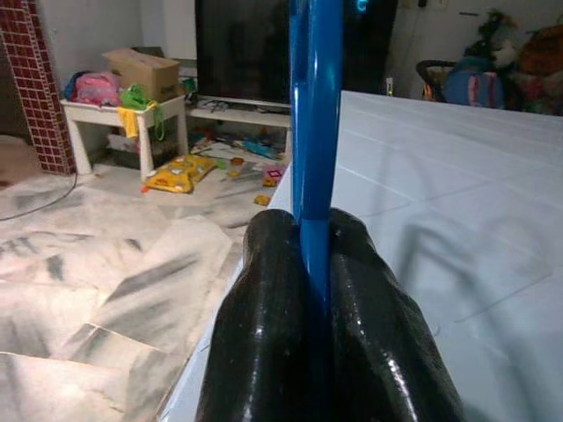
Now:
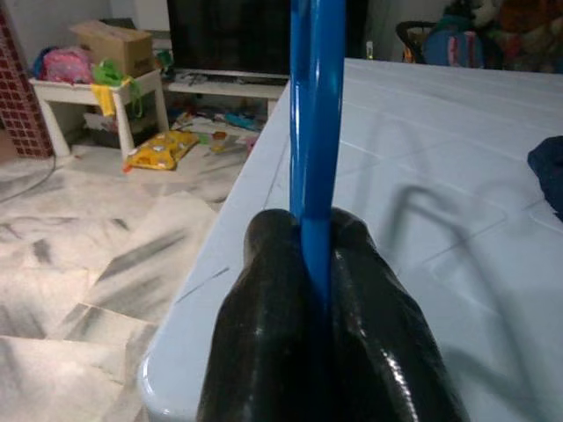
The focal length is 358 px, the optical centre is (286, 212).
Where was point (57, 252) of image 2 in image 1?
[70, 269]
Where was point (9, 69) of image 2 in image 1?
[43, 89]
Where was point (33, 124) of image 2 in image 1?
[60, 142]
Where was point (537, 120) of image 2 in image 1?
out of view
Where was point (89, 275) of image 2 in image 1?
[98, 295]
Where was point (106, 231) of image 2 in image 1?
[119, 251]
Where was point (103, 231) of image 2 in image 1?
[116, 251]
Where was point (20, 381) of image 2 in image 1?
[19, 402]
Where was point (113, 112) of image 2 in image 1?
[136, 135]
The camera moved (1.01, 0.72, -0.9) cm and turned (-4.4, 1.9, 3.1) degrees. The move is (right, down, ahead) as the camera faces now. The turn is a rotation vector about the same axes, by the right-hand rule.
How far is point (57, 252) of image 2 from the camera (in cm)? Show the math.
Match in image 1: (70, 269)
Lens distortion: small
With the camera's turn undone = (70, 269) rotated by (4.4, -1.9, -3.1) degrees = (59, 254)
Parallax in x = 59 - 57 = 2 px, too small to triangulate
Estimated depth ≈ 119.6 cm
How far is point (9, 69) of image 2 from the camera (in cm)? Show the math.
Match in image 1: (43, 89)
Lens distortion: small
With the camera's turn undone = (43, 89) rotated by (4.4, -1.9, -3.1) degrees = (10, 69)
Parallax in x = 10 - 9 = 1 px, too small to triangulate
Estimated depth ≈ 151.9 cm
